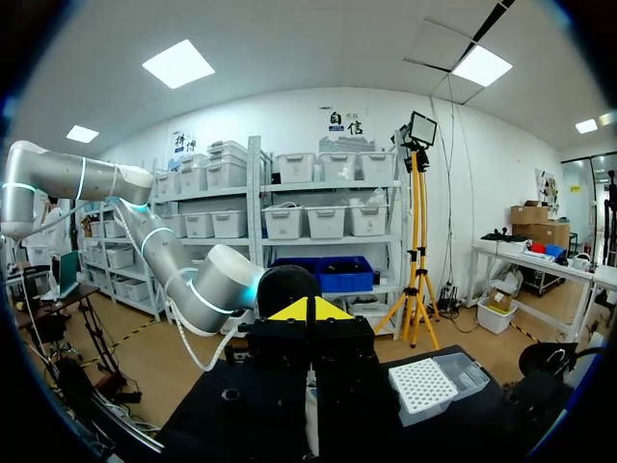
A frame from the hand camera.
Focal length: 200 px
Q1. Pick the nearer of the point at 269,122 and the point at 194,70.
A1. Pretty sure it's the point at 194,70.

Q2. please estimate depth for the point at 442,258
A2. I'd estimate 6.6 feet.

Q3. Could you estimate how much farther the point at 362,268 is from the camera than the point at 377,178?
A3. I'd say 0.8 feet.

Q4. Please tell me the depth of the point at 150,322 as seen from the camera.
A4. It's 5.1 feet away.

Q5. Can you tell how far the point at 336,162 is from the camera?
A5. Roughly 5.0 feet from the viewpoint.

